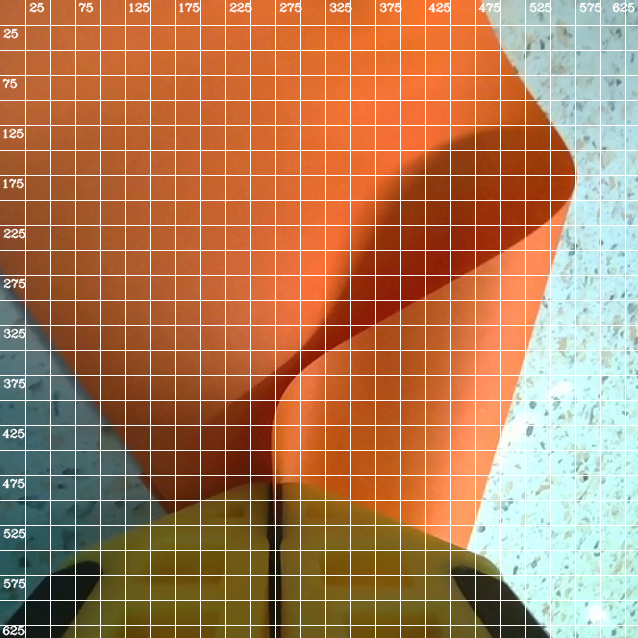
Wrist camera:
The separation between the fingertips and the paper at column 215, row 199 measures 5.5 centimetres.
